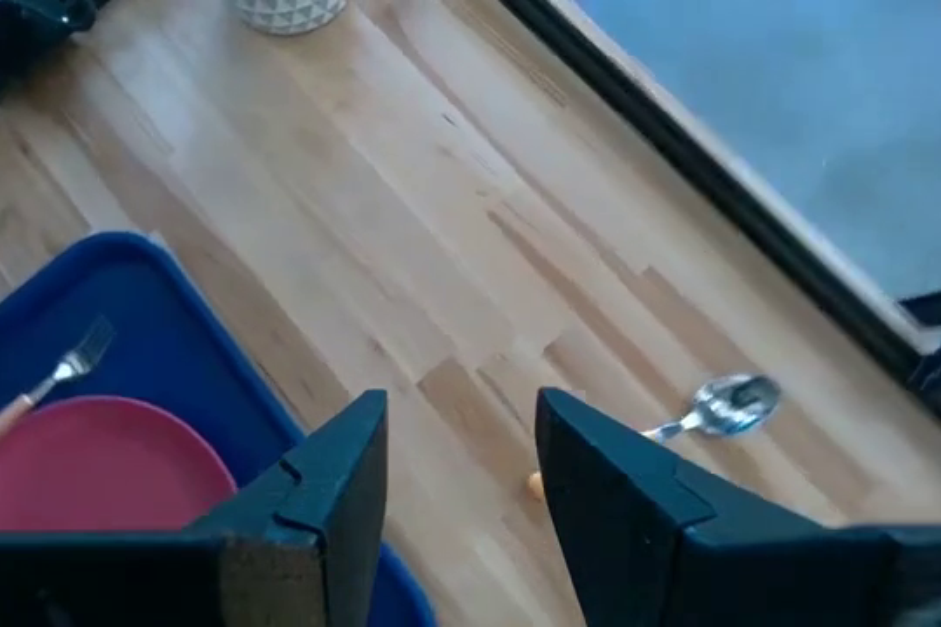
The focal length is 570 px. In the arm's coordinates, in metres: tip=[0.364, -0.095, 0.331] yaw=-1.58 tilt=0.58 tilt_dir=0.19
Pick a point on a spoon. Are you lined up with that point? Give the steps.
Spoon: pixel (736, 401)
Going straight down, the gripper lands at: (485, 429)
Offset right in the picture ≈ 0.184 m
Offset up in the picture ≈ 0.019 m
Picture right, in the arm's axes = (cos(yaw), sin(yaw)) = (cos(-1.58), sin(-1.58)) = (-0.009, -1.000)
Picture up, in the arm's axes = (-sin(yaw), cos(yaw)) = (1.000, -0.009)
Move = offset right · picture right + offset up · picture up = 0.184 · (-0.009, -1.000) + 0.019 · (1.000, -0.009) = (0.017, -0.184) m
Target = tip + move = (0.364, -0.095) + (0.017, -0.184) = (0.381, -0.279) m
Length of the move = √(0.017² + (-0.184)²) = 0.185 m
Lined up (within 0.02 m)? 0.185 ≥ 0.02, so no
